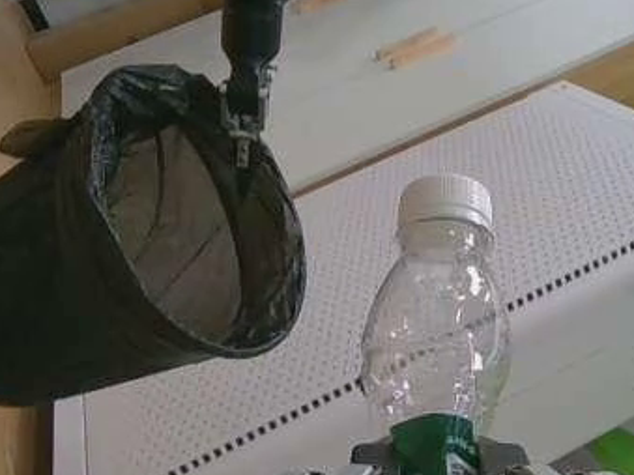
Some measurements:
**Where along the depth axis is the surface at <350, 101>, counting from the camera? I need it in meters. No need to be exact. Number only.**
1.6

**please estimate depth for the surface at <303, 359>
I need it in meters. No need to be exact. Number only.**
0.9

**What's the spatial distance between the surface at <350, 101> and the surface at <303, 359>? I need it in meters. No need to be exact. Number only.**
0.8

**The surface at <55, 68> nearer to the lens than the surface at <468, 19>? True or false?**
False.

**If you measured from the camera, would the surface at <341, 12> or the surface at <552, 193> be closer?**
surface at <552, 193>

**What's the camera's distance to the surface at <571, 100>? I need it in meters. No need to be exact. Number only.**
1.3

